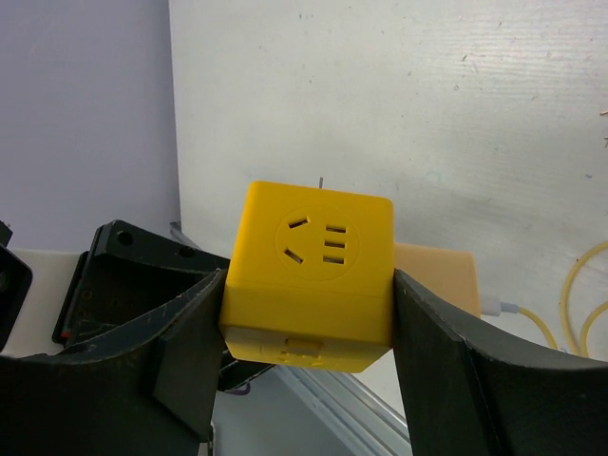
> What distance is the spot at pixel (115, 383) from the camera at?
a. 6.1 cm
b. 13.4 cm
a
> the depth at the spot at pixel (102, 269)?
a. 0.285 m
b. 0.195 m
b
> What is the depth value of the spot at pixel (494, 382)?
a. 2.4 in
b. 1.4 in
a
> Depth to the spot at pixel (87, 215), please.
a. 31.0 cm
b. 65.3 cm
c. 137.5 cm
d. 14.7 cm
b
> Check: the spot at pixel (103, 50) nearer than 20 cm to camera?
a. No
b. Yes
a
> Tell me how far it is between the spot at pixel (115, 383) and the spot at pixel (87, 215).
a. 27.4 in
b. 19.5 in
a
